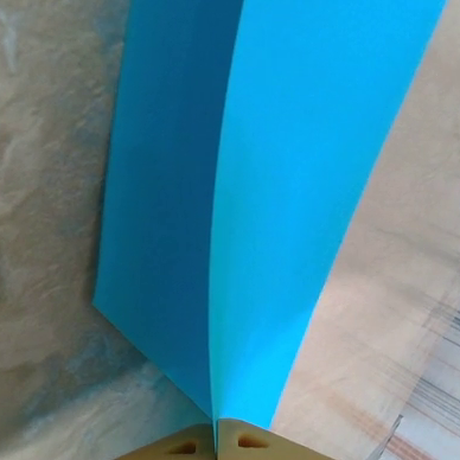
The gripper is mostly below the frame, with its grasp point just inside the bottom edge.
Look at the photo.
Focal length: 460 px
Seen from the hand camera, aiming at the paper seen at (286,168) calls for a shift up.
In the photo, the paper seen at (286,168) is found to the right of the gripper.
